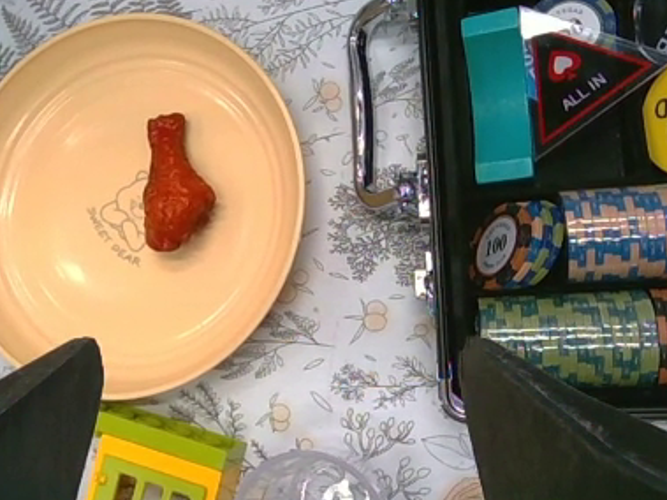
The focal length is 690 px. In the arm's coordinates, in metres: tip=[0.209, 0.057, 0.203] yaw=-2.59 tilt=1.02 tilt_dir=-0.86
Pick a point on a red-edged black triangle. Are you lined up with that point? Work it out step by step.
Red-edged black triangle: at (579, 74)
Spot straight below the gripper: (387, 356)
Offset right in the picture: about 0.090 m
Offset up in the picture: about 0.124 m
Picture right, in the arm's axes = (cos(yaw), sin(yaw)) = (cos(-2.59), sin(-2.59)) = (-0.852, -0.524)
Picture up, in the arm's axes = (-sin(yaw), cos(yaw)) = (0.524, -0.852)
Move = offset right * picture right + offset up * picture up = 0.090 * (-0.852, -0.524) + 0.124 * (0.524, -0.852) = (-0.012, -0.153) m
New position = tip + move = (0.209, 0.057) + (-0.012, -0.153) = (0.197, -0.096) m
Length of the move = sqrt((-0.012)^2 + (-0.153)^2) = 0.153 m
Lined up (within 0.02 m)? 0.153 >= 0.02, so no
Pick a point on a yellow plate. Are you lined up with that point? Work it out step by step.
Yellow plate: at (57, 266)
Spot straight below the gripper: (387, 356)
Offset right in the picture: about -0.179 m
Offset up in the picture: about 0.048 m
Picture right, in the arm's axes = (cos(yaw), sin(yaw)) = (cos(-2.59), sin(-2.59)) = (-0.852, -0.524)
Picture up, in the arm's axes = (-sin(yaw), cos(yaw)) = (0.524, -0.852)
Move = offset right * picture right + offset up * picture up = -0.179 * (-0.852, -0.524) + 0.048 * (0.524, -0.852) = (0.178, 0.053) m
New position = tip + move = (0.209, 0.057) + (0.178, 0.053) = (0.387, 0.110) m
Length of the move = sqrt(0.178^2 + 0.053^2) = 0.186 m
Lined up (within 0.02 m)? 0.186 >= 0.02, so no
